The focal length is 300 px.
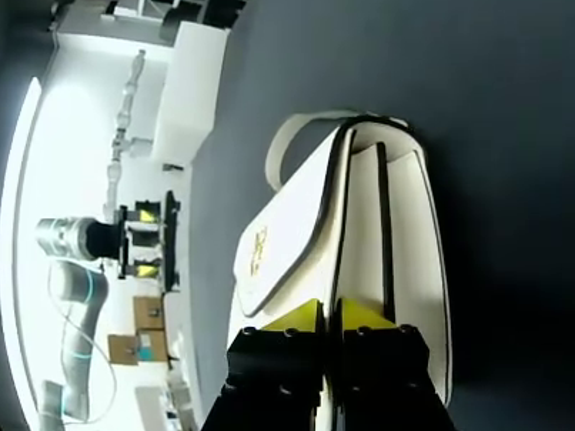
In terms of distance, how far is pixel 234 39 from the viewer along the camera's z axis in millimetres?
644

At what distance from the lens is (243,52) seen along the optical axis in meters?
0.550

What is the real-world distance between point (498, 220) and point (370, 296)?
7.0cm

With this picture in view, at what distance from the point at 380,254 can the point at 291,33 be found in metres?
0.338

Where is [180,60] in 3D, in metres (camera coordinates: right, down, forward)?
(-0.285, -0.382, 0.663)

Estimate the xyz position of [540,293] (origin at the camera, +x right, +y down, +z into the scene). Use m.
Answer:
(0.106, 0.038, 0.093)

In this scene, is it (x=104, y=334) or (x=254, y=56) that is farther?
(x=104, y=334)

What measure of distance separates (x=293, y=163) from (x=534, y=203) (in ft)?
0.770

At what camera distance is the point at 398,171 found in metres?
0.144

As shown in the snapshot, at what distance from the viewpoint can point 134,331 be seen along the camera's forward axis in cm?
256.4

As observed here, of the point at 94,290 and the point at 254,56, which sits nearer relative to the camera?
the point at 254,56

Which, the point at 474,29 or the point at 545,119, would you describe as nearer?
the point at 545,119

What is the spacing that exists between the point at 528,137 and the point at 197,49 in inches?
31.03

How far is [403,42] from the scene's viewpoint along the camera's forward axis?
6.81 inches

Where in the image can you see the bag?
[284, 231]

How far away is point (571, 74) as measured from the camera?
76 millimetres

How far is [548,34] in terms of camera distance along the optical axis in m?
0.082

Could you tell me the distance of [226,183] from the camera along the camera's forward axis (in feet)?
1.761
